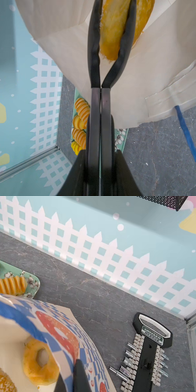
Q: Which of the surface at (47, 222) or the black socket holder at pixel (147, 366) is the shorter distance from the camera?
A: The nearer one is the black socket holder at pixel (147, 366).
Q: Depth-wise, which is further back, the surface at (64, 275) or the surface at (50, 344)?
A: It's the surface at (64, 275).
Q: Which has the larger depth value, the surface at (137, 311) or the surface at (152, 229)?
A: The surface at (137, 311).
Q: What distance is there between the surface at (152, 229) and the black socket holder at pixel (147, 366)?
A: I get 0.378 m.
